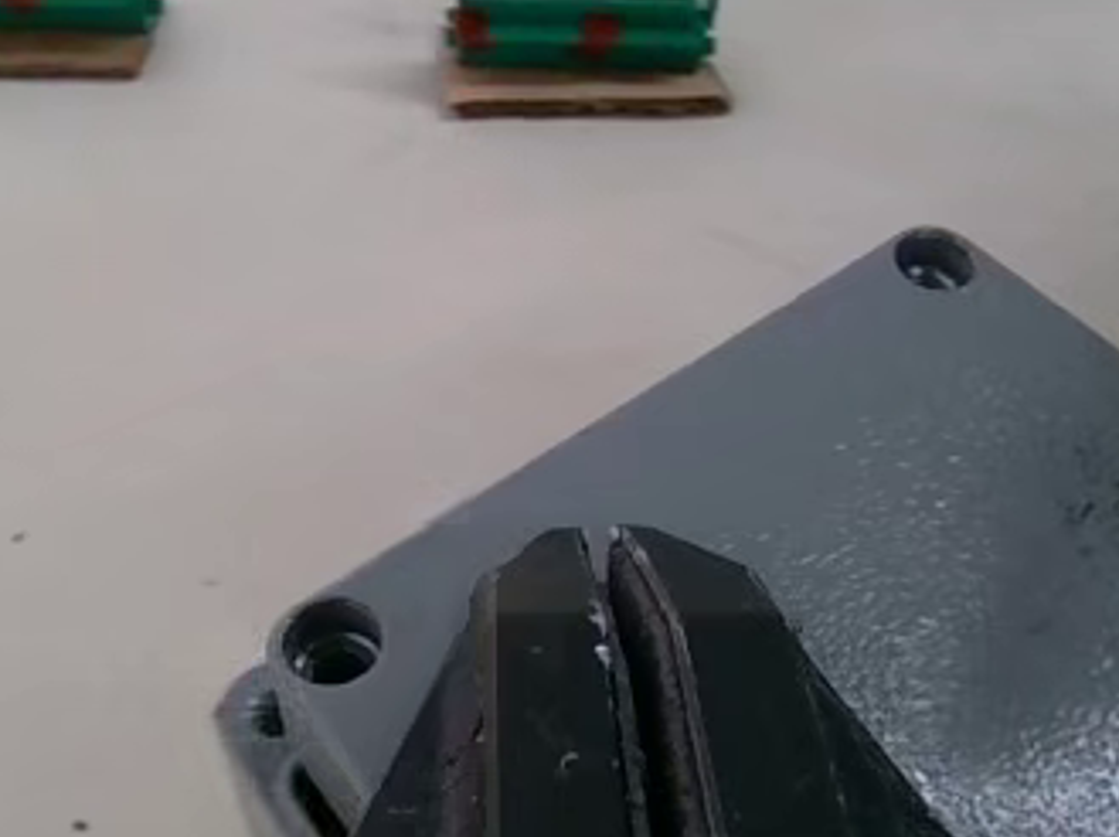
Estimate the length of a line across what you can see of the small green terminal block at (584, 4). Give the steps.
Physical size ~ 4.6 cm
Opposite edges: (458, 1), (716, 8)
Size in pixels = sqrt((716 - 458)**2 + (8 - 1)**2) = 258 px
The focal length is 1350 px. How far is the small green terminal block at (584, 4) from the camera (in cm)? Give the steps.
Depth = focal length * physical size / size in pixels = 1350 * 4.6 / 258 = 24.1 cm
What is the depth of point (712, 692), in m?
0.07
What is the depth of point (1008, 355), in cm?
12.4
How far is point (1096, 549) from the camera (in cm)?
11.2
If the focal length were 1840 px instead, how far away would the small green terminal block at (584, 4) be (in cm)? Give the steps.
Depth = focal length * physical size / size in pixels = 1840 * 4.6 / 258 = 32.8 cm
